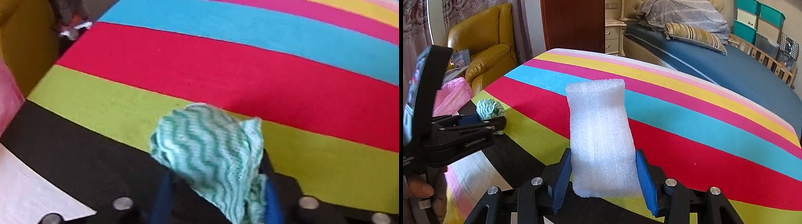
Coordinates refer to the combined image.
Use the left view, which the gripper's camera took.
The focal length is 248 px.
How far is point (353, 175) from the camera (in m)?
0.123
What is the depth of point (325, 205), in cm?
7.4
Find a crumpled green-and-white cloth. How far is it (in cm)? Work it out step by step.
Location: (214, 154)
Opposite edges: (198, 194), (261, 125)
Span in the image = √((261 − 198)² + (194 − 125)²) = 93 px
True span ≈ 4.0 cm
Depth = focal length × true span ÷ span in the image = 248 × 4.0 ÷ 93 = 10.7 cm
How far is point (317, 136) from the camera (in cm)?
14.0
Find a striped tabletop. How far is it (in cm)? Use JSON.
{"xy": [258, 57], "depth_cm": 18.6}
